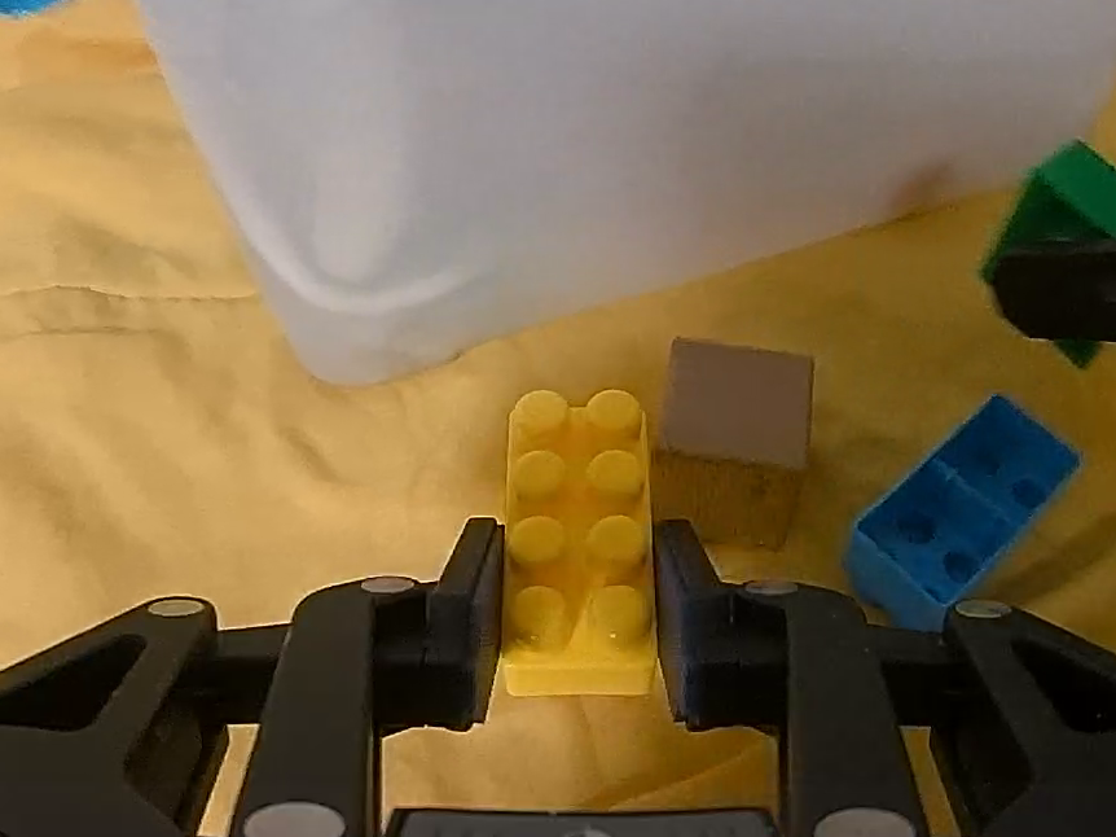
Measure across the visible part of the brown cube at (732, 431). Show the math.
Real size ≈ 3.9 cm
Edge pixels: (717, 543), (744, 347)
Size in pixels = √((744 − 717)² + (543 − 347)²) = 198 px
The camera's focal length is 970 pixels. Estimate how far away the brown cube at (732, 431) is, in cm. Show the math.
Distance = focal length × real size / size in pixels = 970 × 3.9 / 198 = 19.1 cm
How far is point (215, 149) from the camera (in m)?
0.167
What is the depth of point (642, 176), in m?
0.203
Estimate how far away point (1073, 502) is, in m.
0.189
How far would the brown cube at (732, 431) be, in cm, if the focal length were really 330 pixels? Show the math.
Distance = focal length × real size / size in pixels = 330 × 3.9 / 198 = 6.5 cm
